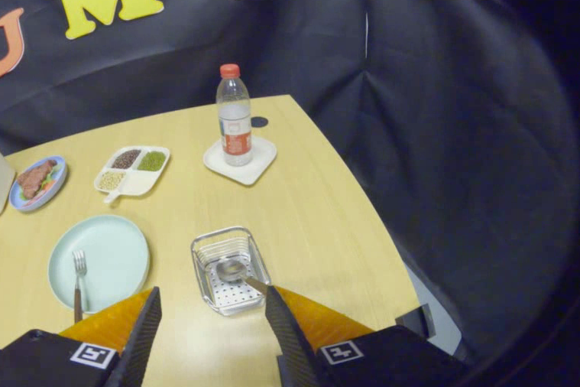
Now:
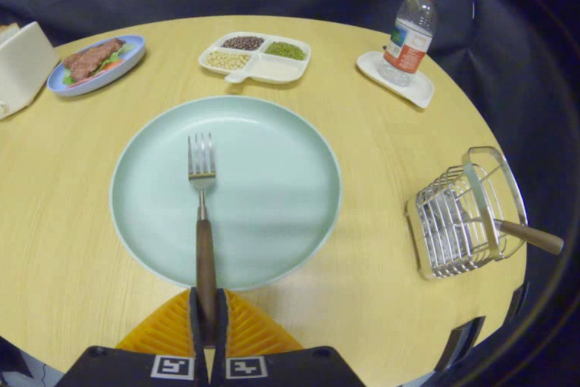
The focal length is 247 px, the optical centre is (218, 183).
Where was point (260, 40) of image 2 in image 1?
[138, 154]
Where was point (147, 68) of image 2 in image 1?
[70, 185]
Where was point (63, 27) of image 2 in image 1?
[14, 135]
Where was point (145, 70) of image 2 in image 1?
[68, 188]
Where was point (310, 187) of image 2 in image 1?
[140, 267]
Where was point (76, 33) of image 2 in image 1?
[25, 140]
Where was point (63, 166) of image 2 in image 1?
[28, 259]
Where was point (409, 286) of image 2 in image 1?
[210, 323]
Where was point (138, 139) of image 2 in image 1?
[59, 246]
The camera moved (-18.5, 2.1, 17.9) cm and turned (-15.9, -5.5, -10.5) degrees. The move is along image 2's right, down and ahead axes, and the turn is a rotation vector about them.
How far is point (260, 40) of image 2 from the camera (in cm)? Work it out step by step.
Same point in image 1: (138, 154)
Lens distortion: too large to triangulate
Depth: about 35.9 cm
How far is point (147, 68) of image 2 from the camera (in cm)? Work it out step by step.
Same point in image 1: (70, 185)
Lens distortion: too large to triangulate
Depth: about 36.1 cm
